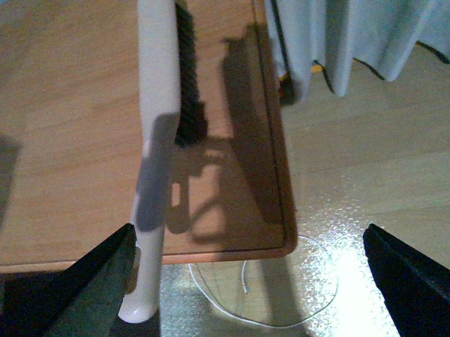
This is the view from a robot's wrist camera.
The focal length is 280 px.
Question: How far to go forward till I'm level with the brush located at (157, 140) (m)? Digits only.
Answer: 0.122

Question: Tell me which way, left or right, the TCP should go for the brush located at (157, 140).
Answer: left

